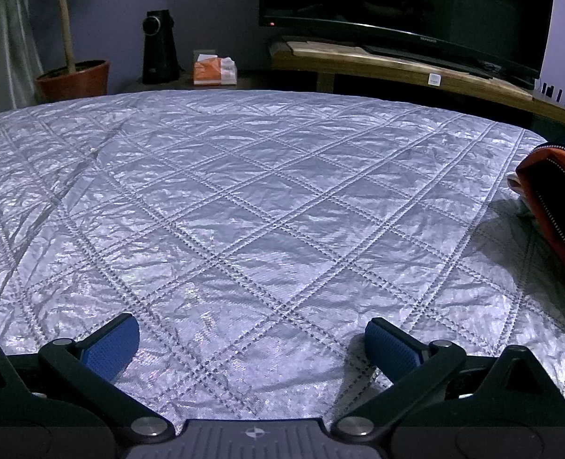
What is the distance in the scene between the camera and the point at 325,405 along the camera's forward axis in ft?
0.405

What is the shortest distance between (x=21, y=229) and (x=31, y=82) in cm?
104.4

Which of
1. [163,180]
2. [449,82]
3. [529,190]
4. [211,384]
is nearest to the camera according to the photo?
[211,384]

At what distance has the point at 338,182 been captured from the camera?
10.35 inches

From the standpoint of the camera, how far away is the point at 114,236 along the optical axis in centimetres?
19.6

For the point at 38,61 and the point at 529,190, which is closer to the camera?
the point at 529,190

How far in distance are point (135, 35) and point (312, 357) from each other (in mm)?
1320

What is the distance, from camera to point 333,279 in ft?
0.591

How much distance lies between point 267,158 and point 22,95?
3.535 feet

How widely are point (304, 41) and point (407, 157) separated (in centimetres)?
78.1

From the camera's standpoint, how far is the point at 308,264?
0.616 feet

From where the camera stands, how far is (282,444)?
2.05 inches

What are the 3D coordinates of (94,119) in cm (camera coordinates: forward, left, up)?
(36.4, 22.4, 13.6)

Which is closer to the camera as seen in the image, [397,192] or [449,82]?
[397,192]

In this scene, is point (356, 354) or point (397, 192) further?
point (397, 192)

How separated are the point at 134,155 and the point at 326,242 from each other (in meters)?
0.190

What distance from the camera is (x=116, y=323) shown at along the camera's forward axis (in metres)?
0.110

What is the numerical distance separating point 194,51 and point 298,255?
1.190m

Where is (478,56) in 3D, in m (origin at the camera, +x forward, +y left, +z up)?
(0.911, -0.645, 0.565)

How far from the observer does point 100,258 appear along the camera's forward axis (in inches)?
7.10

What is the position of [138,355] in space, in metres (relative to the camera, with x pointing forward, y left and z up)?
(0.134, 0.061, -0.054)

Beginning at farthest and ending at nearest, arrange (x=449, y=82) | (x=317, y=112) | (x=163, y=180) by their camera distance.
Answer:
(x=449, y=82), (x=317, y=112), (x=163, y=180)

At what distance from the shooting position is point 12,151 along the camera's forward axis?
302 mm
